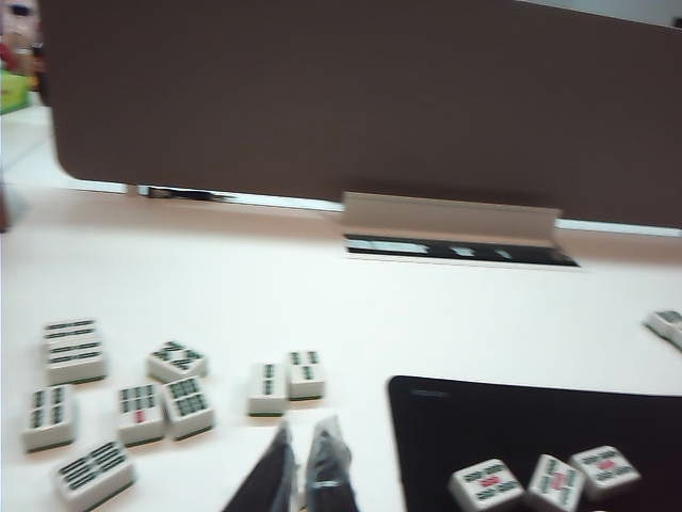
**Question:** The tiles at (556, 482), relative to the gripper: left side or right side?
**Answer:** right

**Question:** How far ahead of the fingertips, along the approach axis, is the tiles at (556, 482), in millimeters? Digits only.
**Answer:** 183

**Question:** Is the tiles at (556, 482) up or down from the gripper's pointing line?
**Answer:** down

